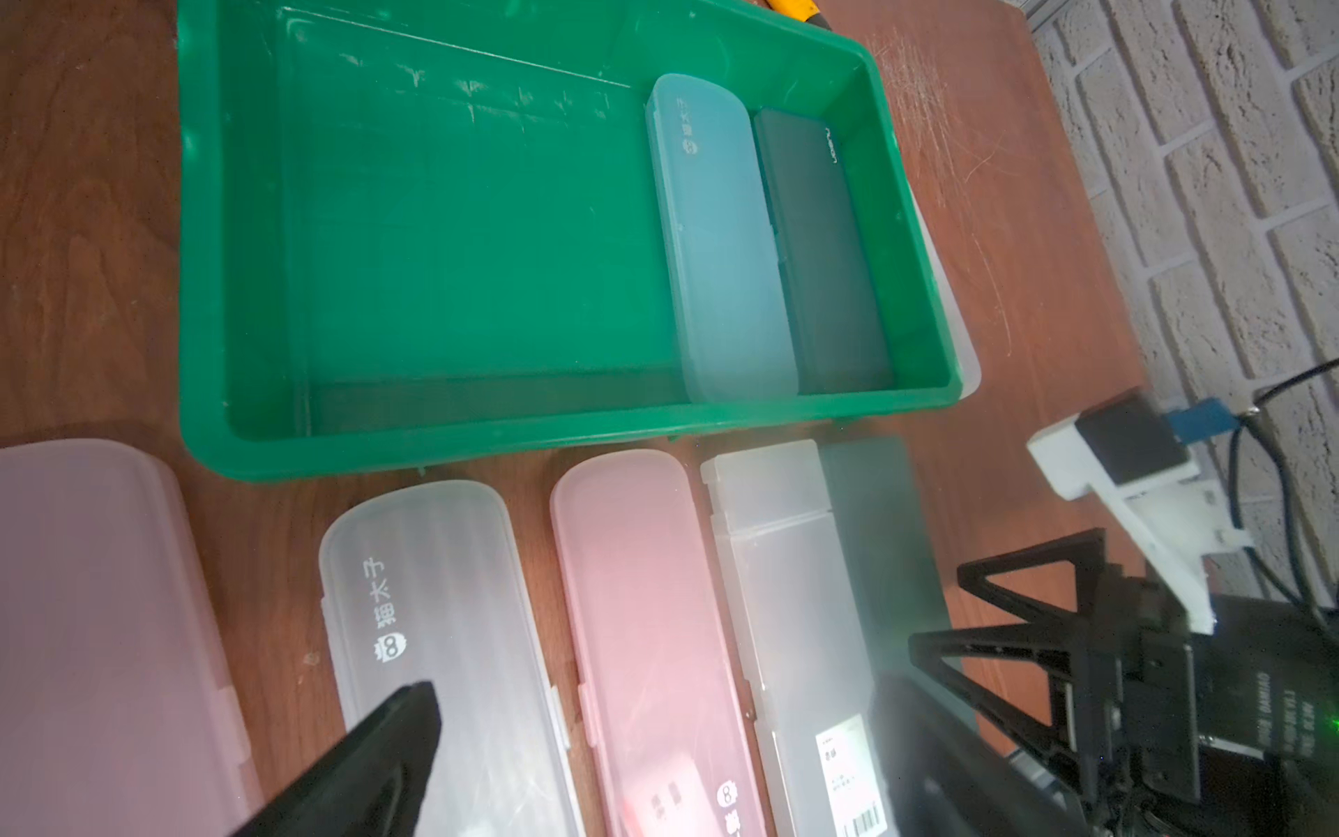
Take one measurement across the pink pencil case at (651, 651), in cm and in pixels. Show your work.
Actual size ≈ 7.5 cm
Opposite edges: (578, 667), (723, 636)
Size in pixels = sqrt((723 - 578)^2 + (667 - 636)^2) = 148 px
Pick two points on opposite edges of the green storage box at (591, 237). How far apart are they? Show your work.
Actual size ≈ 36.7 cm
Opposite edges: (182, 239), (920, 236)
Size in pixels = sqrt((920 - 182)^2 + (239 - 236)^2) = 738 px
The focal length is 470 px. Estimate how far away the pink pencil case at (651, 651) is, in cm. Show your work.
Depth = focal length * actual size / size in pixels = 470 * 7.5 / 148 = 23.8 cm
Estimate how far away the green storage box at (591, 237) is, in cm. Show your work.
Depth = focal length * actual size / size in pixels = 470 * 36.7 / 738 = 23.4 cm
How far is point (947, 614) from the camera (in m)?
0.317
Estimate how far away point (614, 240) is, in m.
0.281
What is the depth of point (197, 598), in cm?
17.1
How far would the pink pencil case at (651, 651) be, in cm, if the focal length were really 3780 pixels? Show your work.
Depth = focal length * actual size / size in pixels = 3780 * 7.5 / 148 = 191.6 cm
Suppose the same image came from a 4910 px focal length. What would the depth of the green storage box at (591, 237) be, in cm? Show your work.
Depth = focal length * actual size / size in pixels = 4910 * 36.7 / 738 = 244.2 cm
